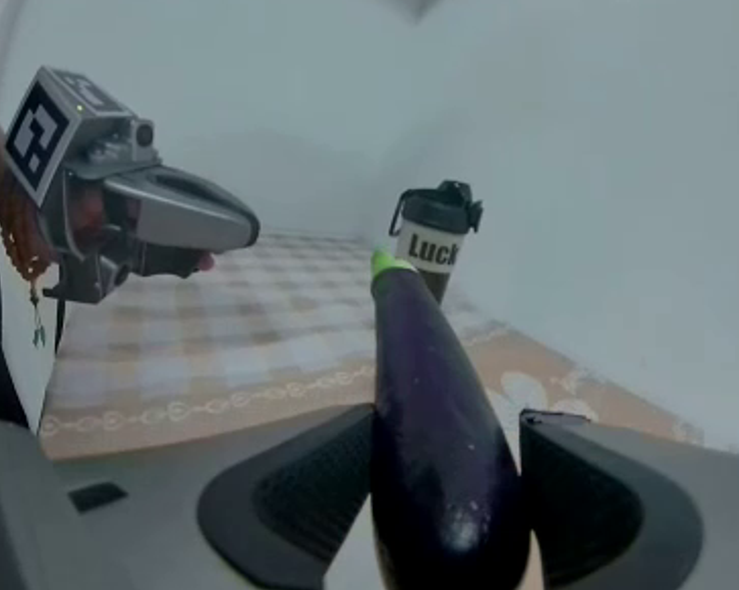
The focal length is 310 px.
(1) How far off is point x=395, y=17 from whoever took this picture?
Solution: 64.9 cm
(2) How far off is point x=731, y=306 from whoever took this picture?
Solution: 22.1 cm
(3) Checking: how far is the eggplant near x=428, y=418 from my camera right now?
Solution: 9.7 cm
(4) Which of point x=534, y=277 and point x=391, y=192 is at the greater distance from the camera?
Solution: point x=391, y=192
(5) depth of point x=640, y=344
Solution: 32.9 cm
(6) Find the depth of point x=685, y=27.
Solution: 19.4 cm
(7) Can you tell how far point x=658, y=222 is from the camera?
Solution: 29.4 cm
